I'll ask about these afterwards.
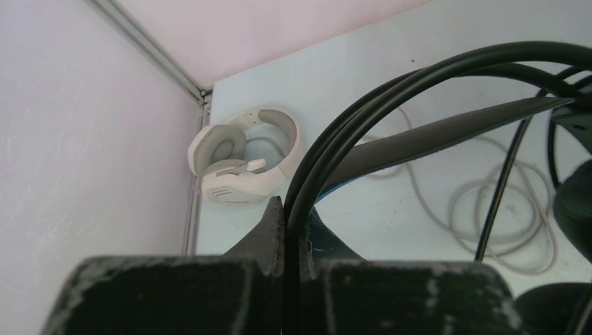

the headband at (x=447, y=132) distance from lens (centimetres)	10.4
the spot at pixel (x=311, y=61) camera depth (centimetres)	64.4
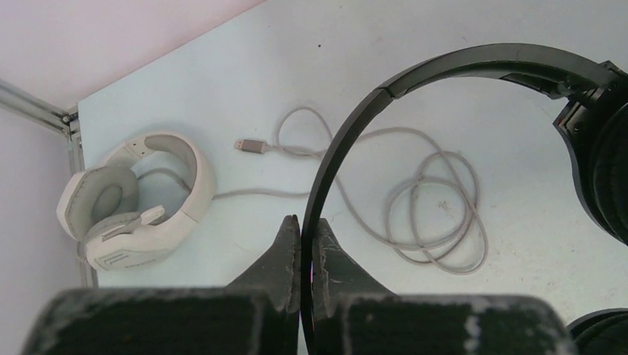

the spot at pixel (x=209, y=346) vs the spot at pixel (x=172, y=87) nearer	spot at pixel (x=209, y=346)
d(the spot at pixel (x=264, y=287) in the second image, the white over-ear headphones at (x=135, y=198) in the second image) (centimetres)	53.8
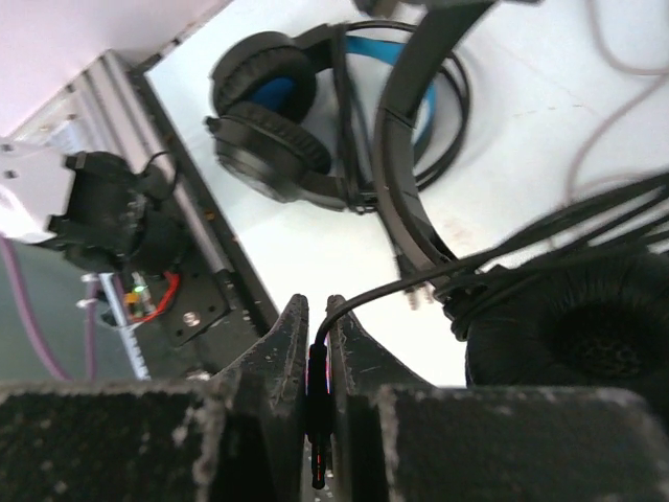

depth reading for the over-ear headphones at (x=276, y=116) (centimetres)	34.9
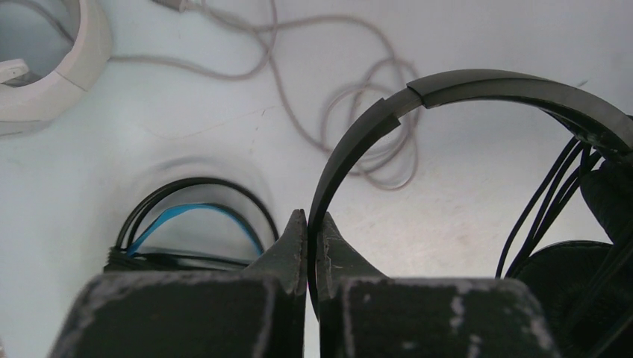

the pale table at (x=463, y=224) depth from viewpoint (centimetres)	38.0
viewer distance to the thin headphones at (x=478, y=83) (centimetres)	9.5
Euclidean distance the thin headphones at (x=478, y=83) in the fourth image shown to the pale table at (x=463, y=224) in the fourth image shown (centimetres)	32.1
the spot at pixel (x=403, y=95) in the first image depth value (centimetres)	9.6
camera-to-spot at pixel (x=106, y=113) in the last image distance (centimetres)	35.8
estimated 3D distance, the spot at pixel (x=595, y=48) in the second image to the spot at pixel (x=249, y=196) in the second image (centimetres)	48.0
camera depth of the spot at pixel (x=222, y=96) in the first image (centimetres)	70.7
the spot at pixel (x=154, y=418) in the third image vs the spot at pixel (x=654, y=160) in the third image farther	spot at pixel (x=654, y=160) in the third image
